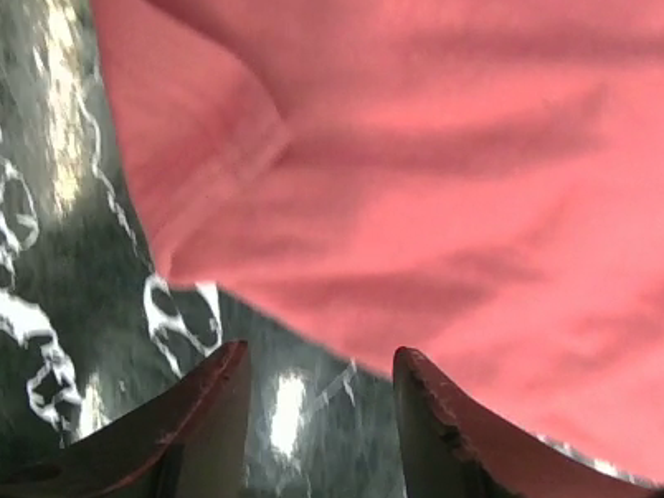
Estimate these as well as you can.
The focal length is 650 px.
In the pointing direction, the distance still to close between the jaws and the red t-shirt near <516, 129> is 2.6 in.
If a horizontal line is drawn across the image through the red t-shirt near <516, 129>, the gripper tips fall below it.
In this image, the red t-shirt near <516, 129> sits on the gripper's right.
